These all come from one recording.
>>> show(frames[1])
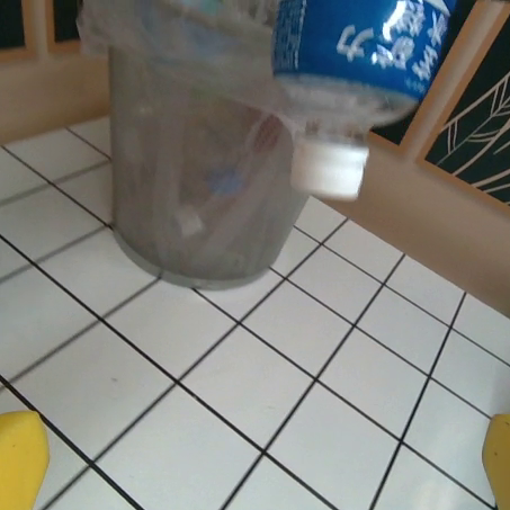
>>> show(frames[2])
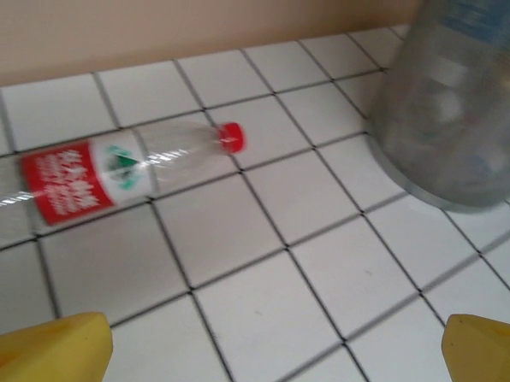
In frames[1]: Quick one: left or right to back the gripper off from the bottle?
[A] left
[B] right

[A] left

